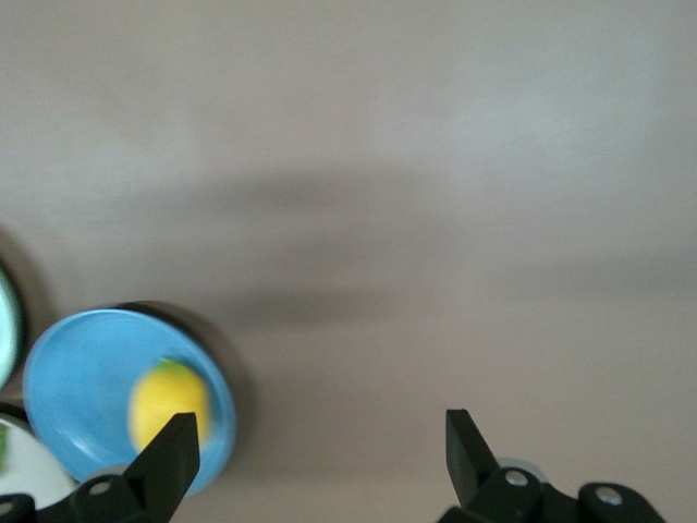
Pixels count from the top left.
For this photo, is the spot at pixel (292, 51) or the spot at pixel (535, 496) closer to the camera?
The spot at pixel (535, 496) is closest.
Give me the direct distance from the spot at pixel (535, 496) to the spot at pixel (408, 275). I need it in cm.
Roughly 26.2 cm in a straight line.
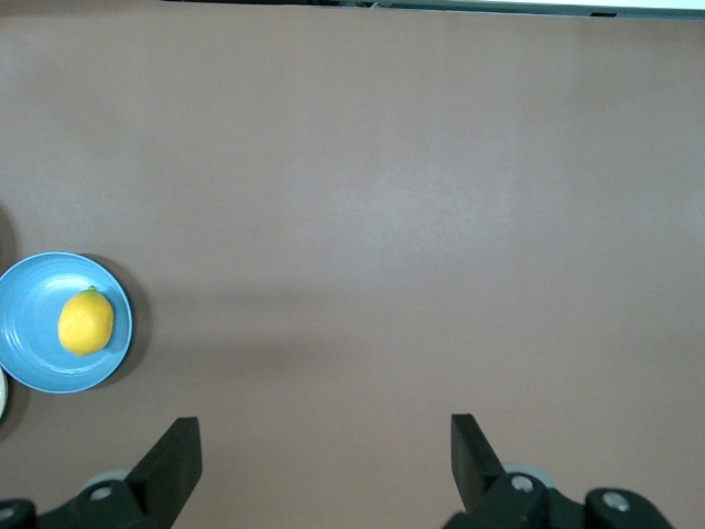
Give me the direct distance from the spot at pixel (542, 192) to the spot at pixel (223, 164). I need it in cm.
Roughly 46.4 cm in a straight line.
